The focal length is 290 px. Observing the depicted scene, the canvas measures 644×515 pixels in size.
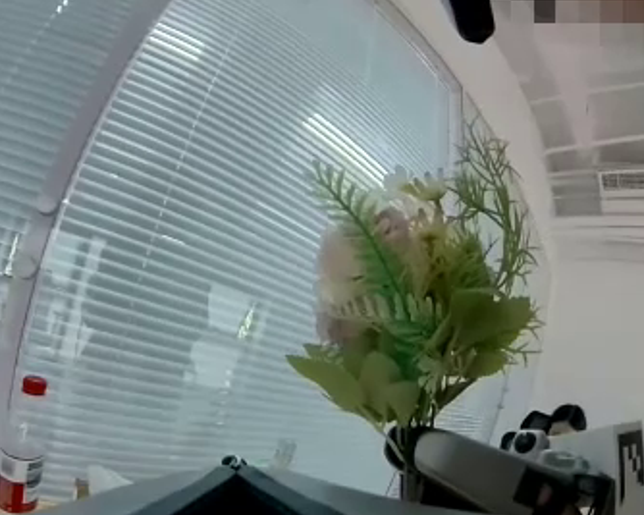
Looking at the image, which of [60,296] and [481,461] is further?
[60,296]

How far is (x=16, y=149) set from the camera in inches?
10.85

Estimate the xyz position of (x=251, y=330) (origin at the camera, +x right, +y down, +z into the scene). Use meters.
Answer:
(-0.128, 0.134, 0.517)

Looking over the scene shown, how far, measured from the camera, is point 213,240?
0.489 metres

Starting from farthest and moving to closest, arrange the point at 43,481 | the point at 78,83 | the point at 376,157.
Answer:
the point at 376,157, the point at 78,83, the point at 43,481

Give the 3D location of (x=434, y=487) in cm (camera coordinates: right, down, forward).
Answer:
(6.7, 11.2, 12.4)

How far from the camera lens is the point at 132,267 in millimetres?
389

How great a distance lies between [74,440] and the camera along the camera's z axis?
27.8cm

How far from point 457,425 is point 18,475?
4.670 feet

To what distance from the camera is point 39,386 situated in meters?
0.218

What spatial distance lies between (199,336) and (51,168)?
14.12 inches

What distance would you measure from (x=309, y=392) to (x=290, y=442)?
183 millimetres

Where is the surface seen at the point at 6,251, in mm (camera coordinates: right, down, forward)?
(-413, -37, 253)

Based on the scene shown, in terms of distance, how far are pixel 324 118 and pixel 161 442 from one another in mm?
777

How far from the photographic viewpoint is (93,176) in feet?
1.189

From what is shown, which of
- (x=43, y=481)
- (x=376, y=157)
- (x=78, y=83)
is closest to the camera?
(x=43, y=481)

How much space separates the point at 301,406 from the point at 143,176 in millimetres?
547

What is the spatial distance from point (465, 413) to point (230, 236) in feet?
4.120

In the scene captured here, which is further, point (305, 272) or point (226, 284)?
point (305, 272)

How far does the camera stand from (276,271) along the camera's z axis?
0.569 meters

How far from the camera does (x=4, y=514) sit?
122mm

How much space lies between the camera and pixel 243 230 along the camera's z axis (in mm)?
533

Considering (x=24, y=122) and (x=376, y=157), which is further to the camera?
(x=376, y=157)
